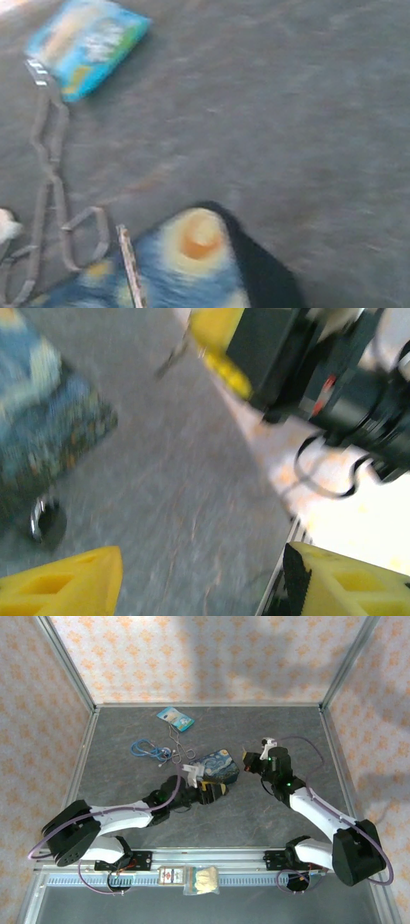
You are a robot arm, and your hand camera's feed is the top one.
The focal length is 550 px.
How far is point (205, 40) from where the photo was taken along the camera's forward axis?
1.368 feet

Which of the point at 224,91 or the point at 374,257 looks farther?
the point at 224,91

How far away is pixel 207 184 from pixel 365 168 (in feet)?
0.32

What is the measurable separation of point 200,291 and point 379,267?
0.10 metres

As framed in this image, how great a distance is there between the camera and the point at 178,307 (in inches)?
8.29

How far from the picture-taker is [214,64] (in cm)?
39.6

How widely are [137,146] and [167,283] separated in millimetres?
189

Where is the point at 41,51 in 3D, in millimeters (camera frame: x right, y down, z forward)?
(-158, -99, 532)

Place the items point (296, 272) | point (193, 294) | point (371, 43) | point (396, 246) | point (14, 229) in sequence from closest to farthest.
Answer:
1. point (193, 294)
2. point (396, 246)
3. point (296, 272)
4. point (371, 43)
5. point (14, 229)

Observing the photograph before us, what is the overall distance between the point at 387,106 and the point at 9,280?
28.7cm

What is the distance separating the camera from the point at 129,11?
0.47 metres

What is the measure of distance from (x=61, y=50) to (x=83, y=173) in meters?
0.14

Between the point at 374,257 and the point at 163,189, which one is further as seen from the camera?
the point at 163,189

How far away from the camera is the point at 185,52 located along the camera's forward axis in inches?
16.61

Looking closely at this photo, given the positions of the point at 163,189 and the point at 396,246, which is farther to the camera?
the point at 163,189

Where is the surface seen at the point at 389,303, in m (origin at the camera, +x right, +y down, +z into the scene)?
(0.082, 0.066, 0.245)

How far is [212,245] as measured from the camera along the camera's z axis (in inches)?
8.56

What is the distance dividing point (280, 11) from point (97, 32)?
172 millimetres

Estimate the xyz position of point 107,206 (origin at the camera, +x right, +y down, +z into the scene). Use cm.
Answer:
(-6.8, 3.7, 38.1)

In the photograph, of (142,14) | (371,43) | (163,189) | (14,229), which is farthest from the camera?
(142,14)

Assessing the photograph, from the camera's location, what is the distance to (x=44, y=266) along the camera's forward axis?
1.262 feet

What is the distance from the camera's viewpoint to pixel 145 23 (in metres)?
0.45

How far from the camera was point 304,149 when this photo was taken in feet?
1.03
